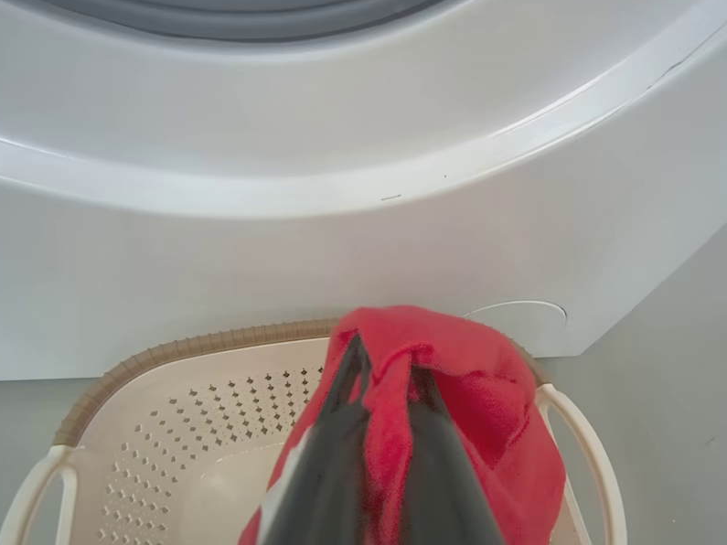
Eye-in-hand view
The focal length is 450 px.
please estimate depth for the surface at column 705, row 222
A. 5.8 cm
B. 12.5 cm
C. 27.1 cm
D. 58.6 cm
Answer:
C.
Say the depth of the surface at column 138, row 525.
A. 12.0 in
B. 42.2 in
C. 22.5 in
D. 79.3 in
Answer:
A.
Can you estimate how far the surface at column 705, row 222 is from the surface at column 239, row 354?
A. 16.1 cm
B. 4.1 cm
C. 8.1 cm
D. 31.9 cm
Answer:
D.
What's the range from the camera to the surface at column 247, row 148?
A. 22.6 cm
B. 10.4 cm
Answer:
A.
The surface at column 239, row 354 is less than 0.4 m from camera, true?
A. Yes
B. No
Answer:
A.
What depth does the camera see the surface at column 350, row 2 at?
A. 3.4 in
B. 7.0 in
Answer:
B.
